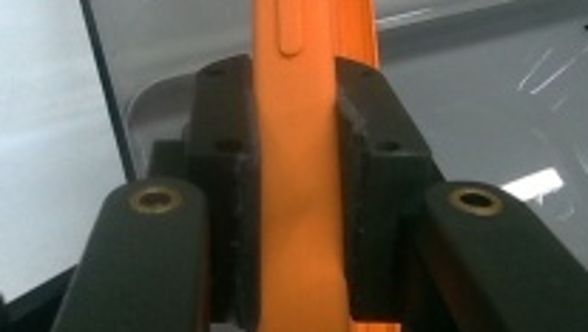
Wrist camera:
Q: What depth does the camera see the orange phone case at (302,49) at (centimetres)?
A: 9.9cm
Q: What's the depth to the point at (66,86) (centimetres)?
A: 21.3cm
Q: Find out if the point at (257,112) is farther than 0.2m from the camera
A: nope
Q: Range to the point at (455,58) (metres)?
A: 0.239m
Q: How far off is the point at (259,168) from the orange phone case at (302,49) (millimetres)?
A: 23mm
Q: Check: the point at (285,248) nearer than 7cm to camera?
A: nope
